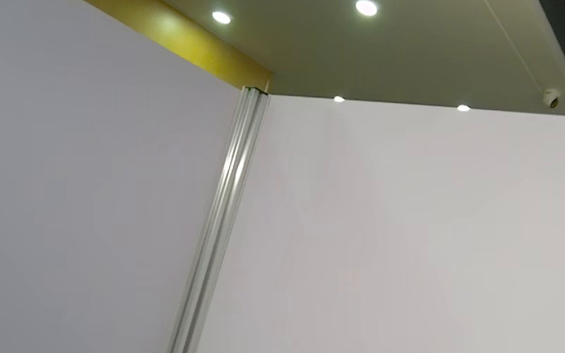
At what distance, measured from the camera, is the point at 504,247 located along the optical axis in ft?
1.65

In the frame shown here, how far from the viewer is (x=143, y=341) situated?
0.82m

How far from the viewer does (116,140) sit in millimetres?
765

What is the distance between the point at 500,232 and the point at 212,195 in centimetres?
51.5

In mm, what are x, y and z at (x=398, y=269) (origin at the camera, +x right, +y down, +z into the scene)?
(153, 113, 598)

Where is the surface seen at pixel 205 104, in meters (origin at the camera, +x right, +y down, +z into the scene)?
(-0.113, -0.105, 0.854)

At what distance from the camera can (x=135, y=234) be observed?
793 mm

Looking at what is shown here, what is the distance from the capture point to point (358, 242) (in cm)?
65.6

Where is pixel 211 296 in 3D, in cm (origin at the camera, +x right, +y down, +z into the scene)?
(-11.2, 19.4, 85.1)

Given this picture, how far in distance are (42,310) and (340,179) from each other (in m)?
0.43

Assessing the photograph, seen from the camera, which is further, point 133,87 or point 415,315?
point 133,87

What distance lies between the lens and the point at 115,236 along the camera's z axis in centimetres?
77.4

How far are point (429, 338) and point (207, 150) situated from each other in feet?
1.59

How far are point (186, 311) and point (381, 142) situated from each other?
1.417ft

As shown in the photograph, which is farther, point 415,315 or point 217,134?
point 217,134

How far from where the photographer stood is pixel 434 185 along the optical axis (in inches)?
23.21

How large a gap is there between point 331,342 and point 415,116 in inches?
12.38

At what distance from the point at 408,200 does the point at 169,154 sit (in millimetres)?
396

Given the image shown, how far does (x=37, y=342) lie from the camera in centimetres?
71.7

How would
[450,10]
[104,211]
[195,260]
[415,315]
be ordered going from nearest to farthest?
[415,315] → [104,211] → [195,260] → [450,10]

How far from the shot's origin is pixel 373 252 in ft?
2.08

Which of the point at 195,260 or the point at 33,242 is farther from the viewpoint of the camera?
the point at 195,260

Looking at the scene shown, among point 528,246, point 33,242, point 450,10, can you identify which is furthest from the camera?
point 450,10
